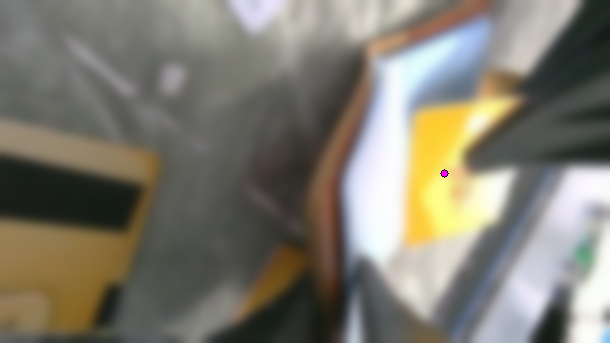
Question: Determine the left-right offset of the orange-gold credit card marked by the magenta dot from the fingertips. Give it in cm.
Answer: right: 4.1

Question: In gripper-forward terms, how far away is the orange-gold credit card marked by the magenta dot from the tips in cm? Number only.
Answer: 5.0

